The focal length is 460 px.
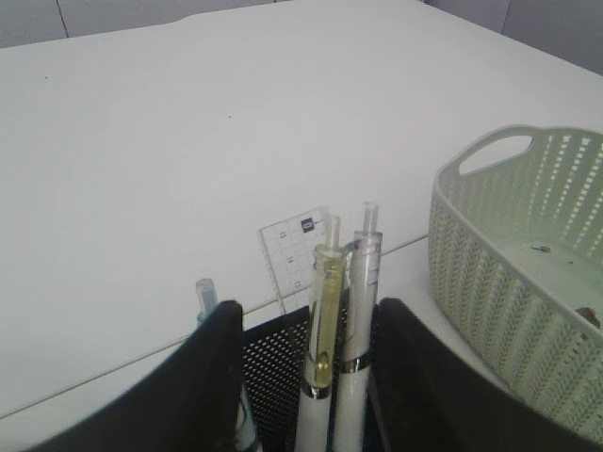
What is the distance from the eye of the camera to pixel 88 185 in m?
0.411

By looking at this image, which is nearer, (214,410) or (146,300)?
(214,410)

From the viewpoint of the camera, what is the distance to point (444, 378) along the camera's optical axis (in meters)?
0.081

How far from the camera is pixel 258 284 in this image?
12.87 inches

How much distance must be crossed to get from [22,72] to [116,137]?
22.4 centimetres

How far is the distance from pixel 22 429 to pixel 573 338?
0.275 metres

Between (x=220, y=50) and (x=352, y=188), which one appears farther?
(x=220, y=50)

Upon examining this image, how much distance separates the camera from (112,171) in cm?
42.9

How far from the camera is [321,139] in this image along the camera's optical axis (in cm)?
48.1

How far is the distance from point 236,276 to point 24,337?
0.447ft

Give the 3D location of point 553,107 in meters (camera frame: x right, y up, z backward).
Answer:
(0.292, 0.120, -0.544)

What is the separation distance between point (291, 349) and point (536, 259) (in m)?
0.244

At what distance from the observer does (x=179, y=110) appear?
1.716 feet

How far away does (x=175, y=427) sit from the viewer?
67 mm

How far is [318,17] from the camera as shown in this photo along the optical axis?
791 mm

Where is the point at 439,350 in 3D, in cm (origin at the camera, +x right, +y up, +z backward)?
(2.7, -2.7, -9.0)

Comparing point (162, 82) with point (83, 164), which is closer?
point (83, 164)
